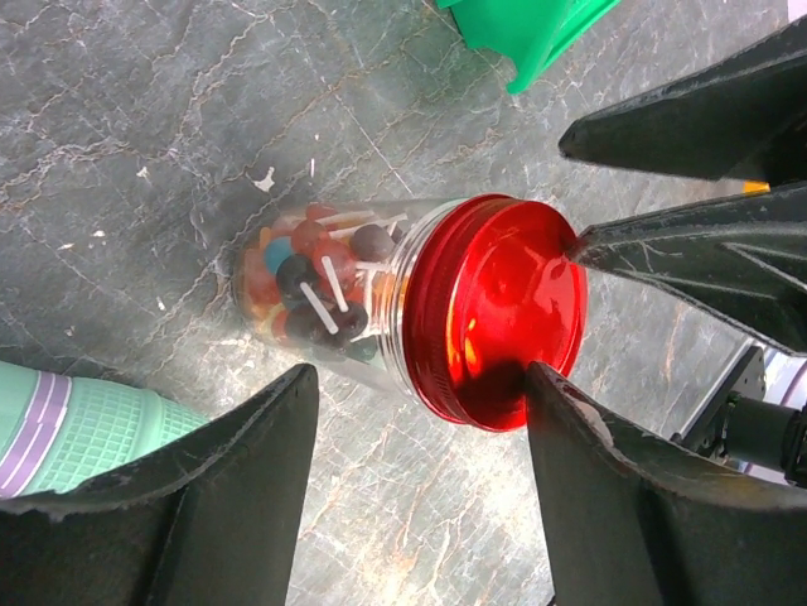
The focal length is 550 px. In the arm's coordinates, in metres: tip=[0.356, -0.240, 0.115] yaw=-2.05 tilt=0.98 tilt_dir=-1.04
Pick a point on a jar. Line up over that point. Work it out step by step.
Jar: pixel (419, 293)
Where the gripper would land: (418, 372)
Gap right in the picture ≈ -0.011 m
Gap up in the picture ≈ 0.023 m
Picture right, in the arm's axes = (cos(yaw), sin(yaw)) = (cos(-2.05), sin(-2.05)) = (-0.461, -0.887)
Picture up, in the arm's axes = (-sin(yaw), cos(yaw)) = (0.887, -0.461)
Move = gap right · picture right + gap up · picture up = -0.011 · (-0.461, -0.887) + 0.023 · (0.887, -0.461) = (0.025, -0.001) m
Target = tip + move = (0.356, -0.240) + (0.025, -0.001) = (0.381, -0.241) m
Distance to move = √(0.025² + (-0.001)²) = 0.025 m
Lined up already (within 0.02 m)? 0.025 ≥ 0.02, so no
